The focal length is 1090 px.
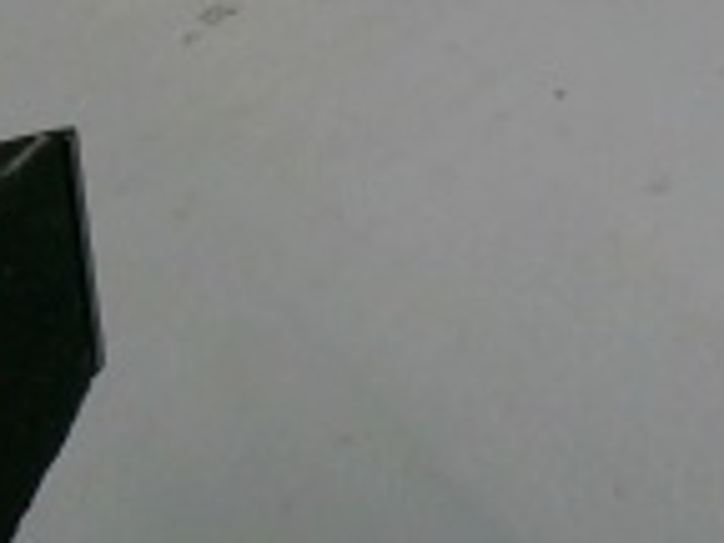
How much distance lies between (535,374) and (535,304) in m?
0.015

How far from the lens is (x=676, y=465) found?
17.8 centimetres

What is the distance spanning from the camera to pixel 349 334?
19.7 centimetres

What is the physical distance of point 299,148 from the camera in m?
0.224

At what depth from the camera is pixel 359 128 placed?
22.6 centimetres

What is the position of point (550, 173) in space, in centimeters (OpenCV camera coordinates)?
(3.8, -2.0, 21.6)

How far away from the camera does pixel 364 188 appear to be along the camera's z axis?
0.217 meters

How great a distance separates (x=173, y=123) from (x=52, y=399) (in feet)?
0.478

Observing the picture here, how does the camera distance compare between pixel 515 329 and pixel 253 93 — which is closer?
pixel 515 329

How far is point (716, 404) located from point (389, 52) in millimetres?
105

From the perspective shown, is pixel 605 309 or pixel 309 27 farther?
pixel 309 27

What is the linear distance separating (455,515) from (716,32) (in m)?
0.127

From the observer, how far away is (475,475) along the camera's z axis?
17.9 centimetres

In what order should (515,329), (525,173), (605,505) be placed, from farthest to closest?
(525,173)
(515,329)
(605,505)

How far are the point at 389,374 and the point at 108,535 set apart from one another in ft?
0.169

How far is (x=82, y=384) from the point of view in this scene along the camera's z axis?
0.327 ft

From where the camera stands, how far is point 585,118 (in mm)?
224

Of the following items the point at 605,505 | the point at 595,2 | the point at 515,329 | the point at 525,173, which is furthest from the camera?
the point at 595,2

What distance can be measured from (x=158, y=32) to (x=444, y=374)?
4.41 inches

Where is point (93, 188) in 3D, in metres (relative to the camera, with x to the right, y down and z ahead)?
(-0.054, -0.017, 0.223)

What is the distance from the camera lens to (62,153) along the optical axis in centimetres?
9.6

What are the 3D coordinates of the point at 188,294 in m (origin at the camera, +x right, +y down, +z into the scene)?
(-0.031, 0.004, 0.205)
